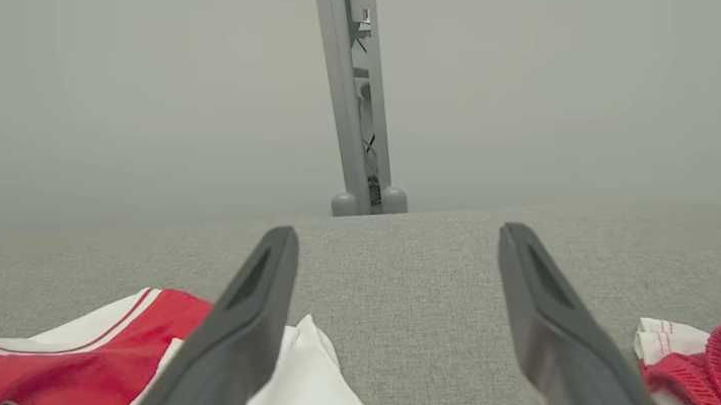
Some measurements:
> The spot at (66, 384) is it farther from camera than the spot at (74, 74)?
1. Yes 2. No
2. No
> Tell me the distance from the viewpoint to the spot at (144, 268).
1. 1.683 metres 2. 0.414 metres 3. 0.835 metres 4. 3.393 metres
2. 0.414 metres
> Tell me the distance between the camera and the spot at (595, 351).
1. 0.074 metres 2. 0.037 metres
1. 0.074 metres
